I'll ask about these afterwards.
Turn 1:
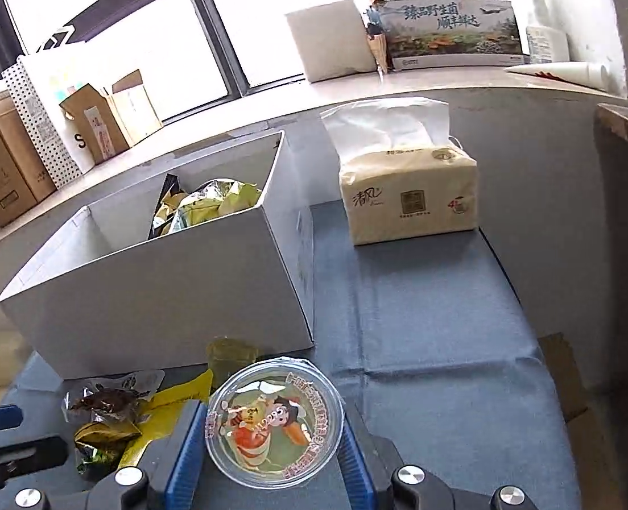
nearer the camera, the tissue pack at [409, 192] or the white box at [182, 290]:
The white box
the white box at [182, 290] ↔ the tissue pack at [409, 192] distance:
22.0 centimetres
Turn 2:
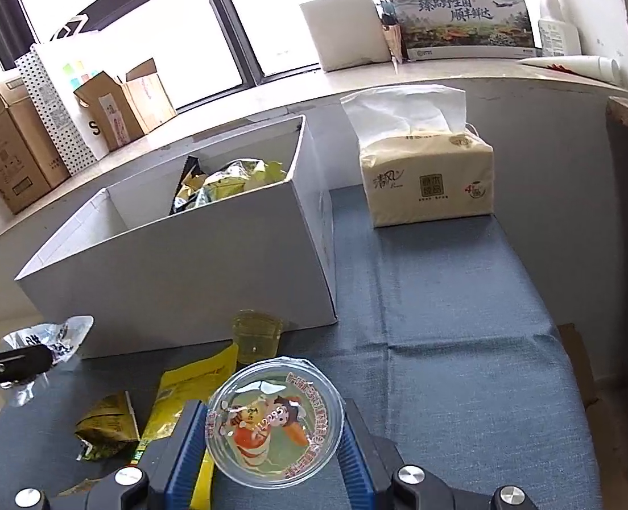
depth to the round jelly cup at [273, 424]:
9.9 centimetres
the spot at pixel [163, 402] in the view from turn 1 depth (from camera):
23.4 centimetres
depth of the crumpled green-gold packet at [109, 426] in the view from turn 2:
19.2 centimetres
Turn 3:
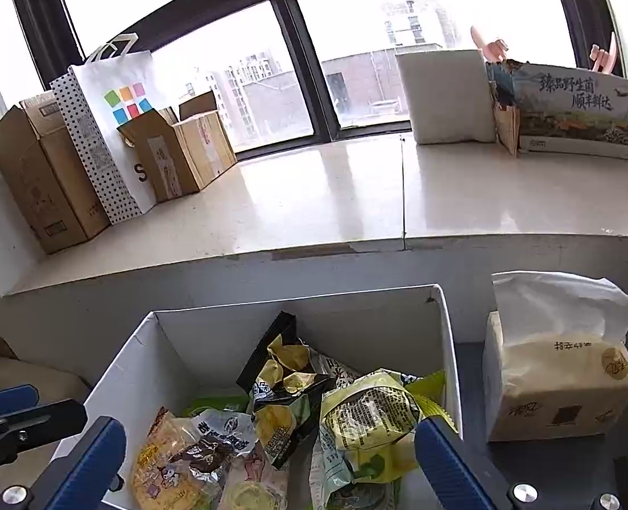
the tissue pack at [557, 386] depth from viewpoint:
20.1 centimetres
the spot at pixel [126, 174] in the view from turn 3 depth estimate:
68.3 centimetres
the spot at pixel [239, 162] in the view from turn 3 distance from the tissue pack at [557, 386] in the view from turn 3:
86.3 centimetres
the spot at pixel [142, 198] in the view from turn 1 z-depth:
39.9 centimetres
